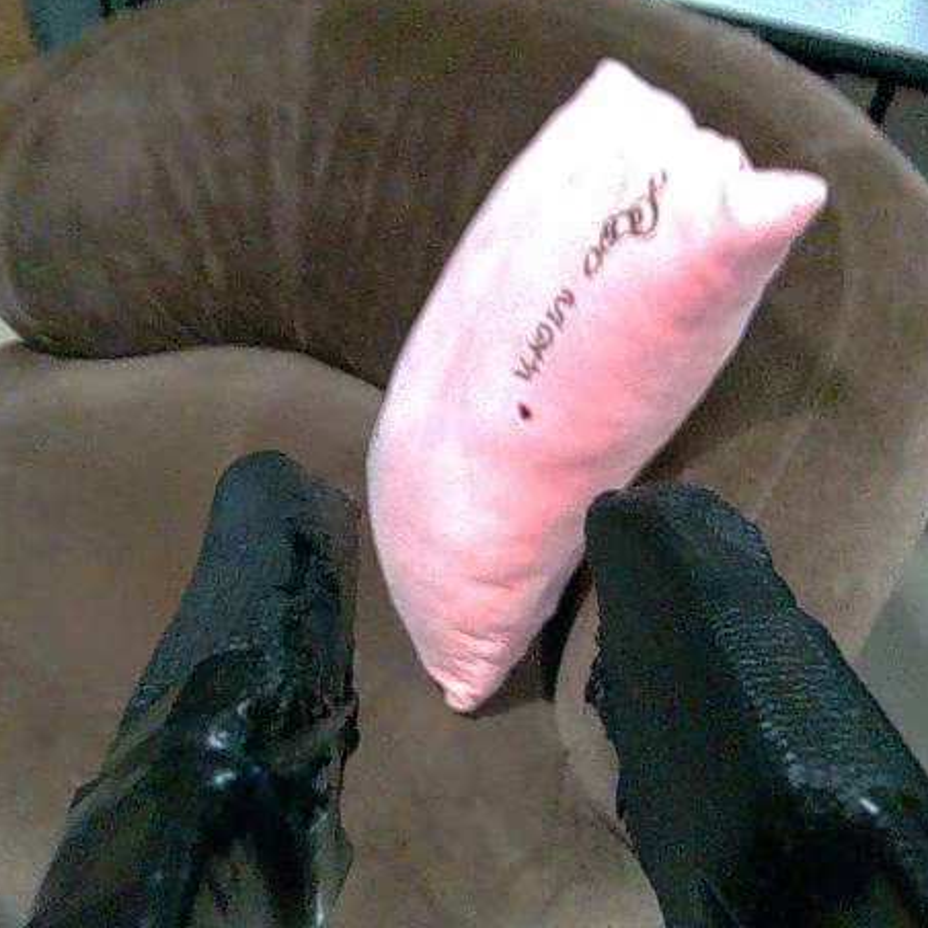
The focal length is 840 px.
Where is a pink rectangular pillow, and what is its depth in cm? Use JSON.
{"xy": [575, 374], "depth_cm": 44.1}
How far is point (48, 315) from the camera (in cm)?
80.5
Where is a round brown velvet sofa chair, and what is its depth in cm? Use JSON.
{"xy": [165, 456], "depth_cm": 71.6}
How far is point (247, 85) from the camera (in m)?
0.763
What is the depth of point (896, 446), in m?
0.422
